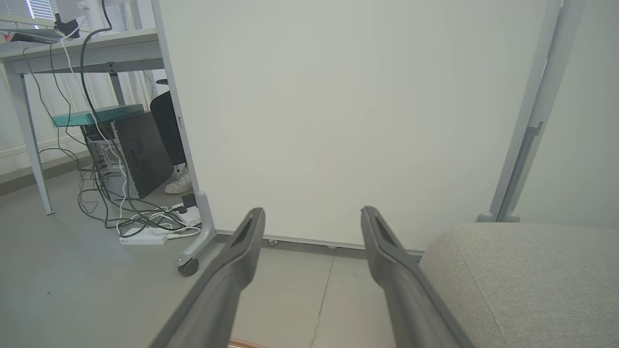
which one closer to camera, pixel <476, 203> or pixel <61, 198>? Pixel <476, 203>
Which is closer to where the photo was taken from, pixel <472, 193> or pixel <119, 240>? Pixel <472, 193>
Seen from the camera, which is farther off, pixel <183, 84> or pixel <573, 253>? Pixel <183, 84>
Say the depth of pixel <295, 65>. 63 cm
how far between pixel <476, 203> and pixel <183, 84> 92 cm
